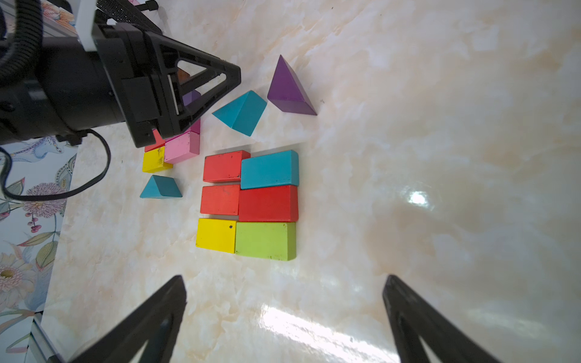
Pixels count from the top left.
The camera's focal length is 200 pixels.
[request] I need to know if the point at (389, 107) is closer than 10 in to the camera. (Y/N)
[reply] Y
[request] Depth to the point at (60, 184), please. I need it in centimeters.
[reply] 59.6
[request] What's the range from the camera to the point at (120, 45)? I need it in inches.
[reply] 4.8
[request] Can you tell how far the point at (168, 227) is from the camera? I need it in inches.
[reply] 11.4
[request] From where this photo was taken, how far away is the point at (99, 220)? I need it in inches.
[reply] 16.5
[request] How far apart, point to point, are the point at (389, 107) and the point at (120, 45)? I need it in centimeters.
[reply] 18.8
